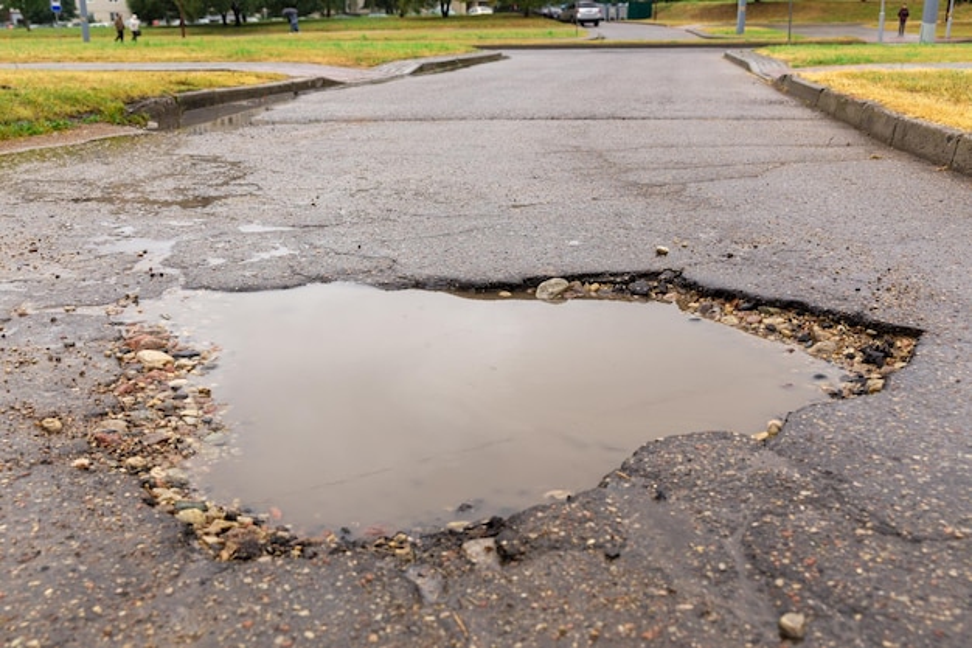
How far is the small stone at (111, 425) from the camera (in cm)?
287.5
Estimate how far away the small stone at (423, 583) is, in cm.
209.8
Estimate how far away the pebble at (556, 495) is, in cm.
259.2
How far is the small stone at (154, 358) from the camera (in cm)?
342.4
